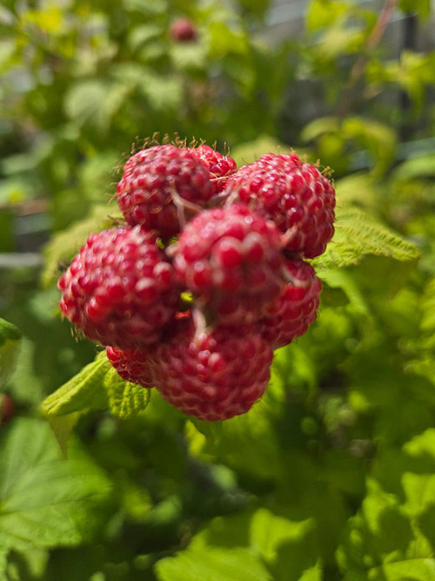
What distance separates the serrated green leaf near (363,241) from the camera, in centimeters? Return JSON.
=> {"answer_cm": 14.8}
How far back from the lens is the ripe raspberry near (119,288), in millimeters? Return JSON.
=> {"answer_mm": 115}
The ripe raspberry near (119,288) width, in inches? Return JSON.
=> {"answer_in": 0.7}
